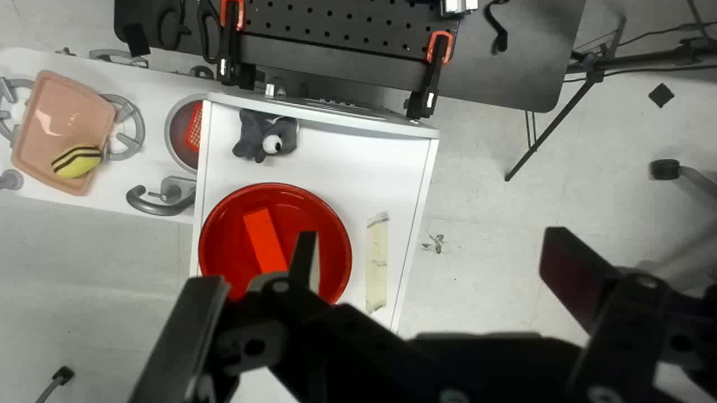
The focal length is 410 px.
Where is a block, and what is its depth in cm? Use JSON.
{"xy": [264, 238], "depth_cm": 44.4}
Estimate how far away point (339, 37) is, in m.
0.53
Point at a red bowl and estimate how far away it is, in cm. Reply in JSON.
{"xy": [305, 209], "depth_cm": 44.8}
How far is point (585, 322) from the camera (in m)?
0.13
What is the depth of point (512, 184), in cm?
131.1
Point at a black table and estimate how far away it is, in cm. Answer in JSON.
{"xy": [336, 33], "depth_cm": 52.5}
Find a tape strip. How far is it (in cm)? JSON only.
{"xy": [377, 263], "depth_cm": 47.3}
